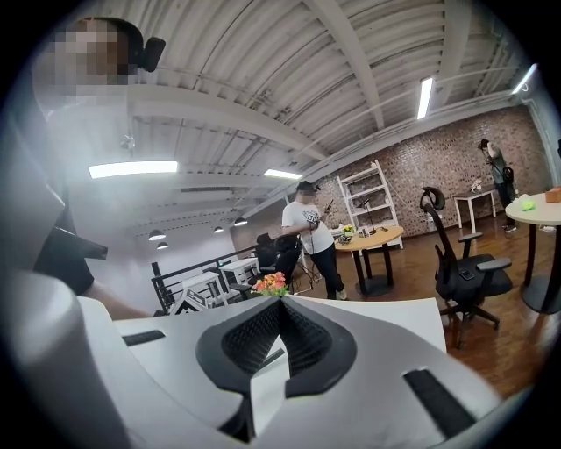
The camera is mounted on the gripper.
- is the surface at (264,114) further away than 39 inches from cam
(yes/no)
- yes
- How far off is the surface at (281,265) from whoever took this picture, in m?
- about 1.200 metres
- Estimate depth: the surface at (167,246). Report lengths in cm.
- about 429.1 centimetres
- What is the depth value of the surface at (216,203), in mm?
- about 4473 millimetres
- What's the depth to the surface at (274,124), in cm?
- about 185.9 centimetres
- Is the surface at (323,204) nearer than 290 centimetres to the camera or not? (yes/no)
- no
